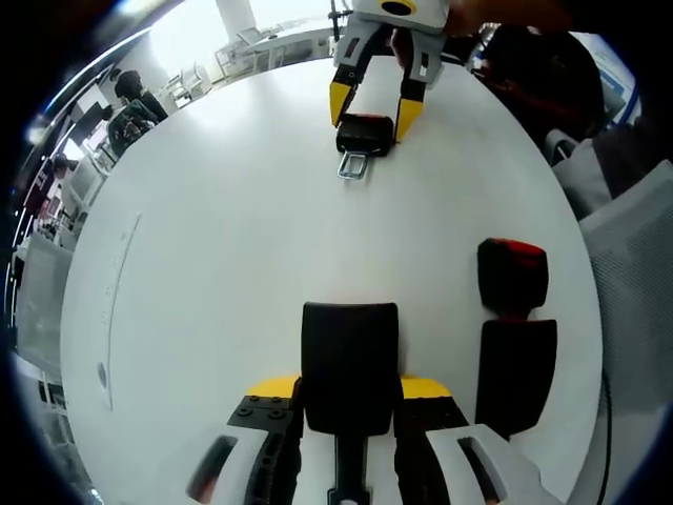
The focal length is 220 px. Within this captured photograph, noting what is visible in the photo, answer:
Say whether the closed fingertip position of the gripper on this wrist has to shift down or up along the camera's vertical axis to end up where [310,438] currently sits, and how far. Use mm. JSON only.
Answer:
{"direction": "down", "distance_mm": 54}

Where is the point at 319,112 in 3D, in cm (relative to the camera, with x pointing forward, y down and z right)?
(22.7, -19.2, -3.6)

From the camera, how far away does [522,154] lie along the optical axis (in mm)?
182

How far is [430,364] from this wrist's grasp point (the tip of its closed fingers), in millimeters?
49

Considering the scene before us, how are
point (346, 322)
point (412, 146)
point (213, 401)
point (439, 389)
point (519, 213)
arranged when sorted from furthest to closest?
point (412, 146) > point (519, 213) > point (213, 401) > point (346, 322) > point (439, 389)

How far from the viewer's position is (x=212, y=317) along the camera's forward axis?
148 millimetres

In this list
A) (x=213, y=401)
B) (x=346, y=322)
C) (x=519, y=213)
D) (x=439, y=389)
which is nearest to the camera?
(x=439, y=389)

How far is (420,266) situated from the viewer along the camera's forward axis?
148mm

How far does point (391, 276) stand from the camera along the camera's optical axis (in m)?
0.15

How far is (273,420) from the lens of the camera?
6.3cm

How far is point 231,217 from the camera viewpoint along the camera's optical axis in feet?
0.59

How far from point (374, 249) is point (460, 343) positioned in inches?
3.43

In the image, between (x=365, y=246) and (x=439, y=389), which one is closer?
(x=439, y=389)

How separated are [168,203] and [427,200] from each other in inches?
11.45

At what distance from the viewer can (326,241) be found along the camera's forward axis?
0.528 ft

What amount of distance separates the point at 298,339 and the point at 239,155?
8.37 inches

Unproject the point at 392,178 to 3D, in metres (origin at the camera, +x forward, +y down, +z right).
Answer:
(0.177, -0.075, 0.038)

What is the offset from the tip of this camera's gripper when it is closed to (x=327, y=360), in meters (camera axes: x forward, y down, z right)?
(-0.017, -0.015, -0.013)

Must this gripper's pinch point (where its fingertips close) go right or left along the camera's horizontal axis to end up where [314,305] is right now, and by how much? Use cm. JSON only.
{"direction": "left", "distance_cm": 2.0}

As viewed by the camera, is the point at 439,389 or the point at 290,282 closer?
the point at 439,389

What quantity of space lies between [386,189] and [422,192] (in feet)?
0.10

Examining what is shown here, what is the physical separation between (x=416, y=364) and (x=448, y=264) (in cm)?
7.1

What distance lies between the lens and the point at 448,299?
0.452 ft

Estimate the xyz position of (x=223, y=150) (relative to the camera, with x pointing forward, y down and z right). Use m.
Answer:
(0.222, -0.146, -0.157)

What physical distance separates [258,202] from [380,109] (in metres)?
0.18

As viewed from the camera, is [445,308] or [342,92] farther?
[342,92]

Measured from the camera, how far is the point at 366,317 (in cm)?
10.4
